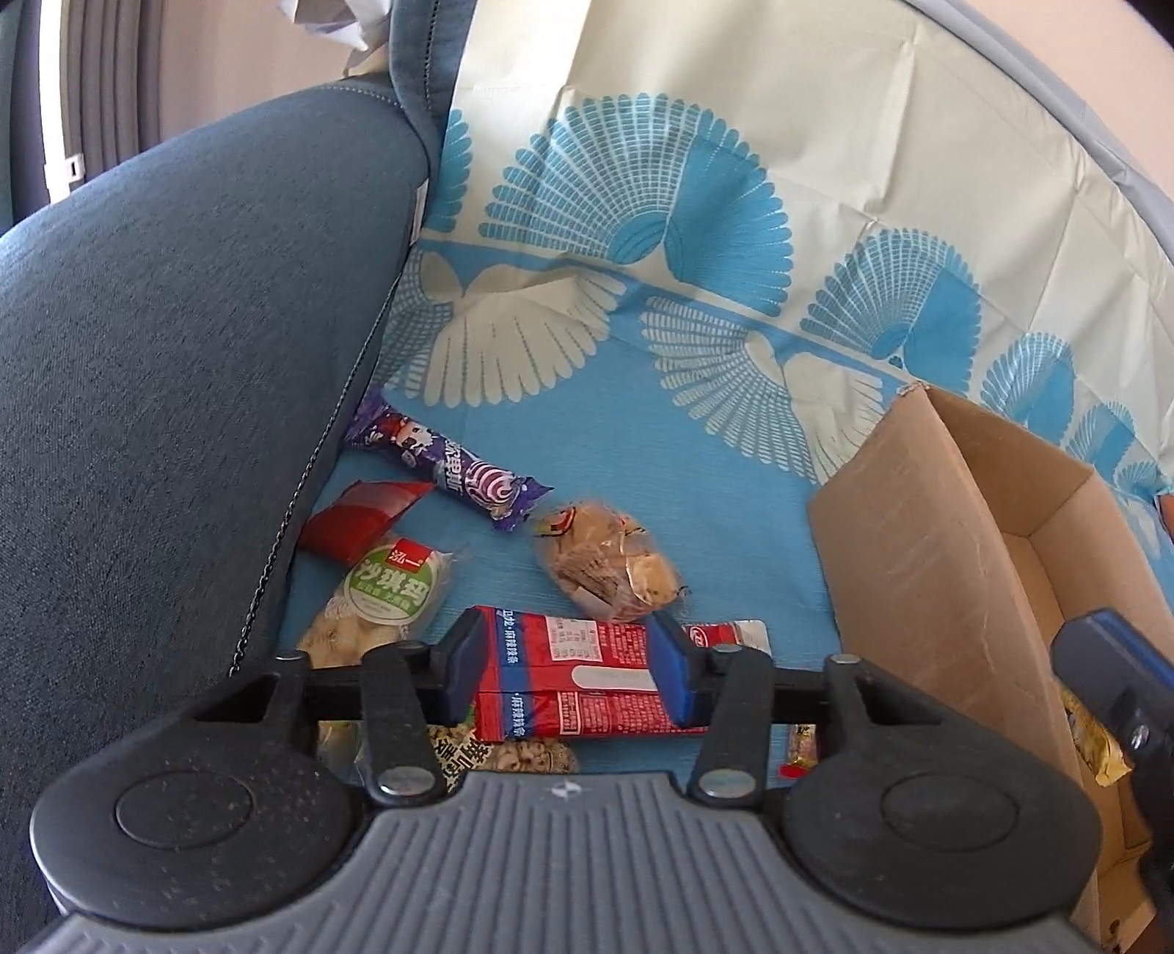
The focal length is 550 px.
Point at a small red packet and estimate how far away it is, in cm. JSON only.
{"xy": [365, 511], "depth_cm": 24.8}
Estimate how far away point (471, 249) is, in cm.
38.4
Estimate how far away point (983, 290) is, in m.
0.459
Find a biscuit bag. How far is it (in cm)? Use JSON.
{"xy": [601, 558], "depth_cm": 24.5}
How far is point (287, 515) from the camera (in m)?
0.232
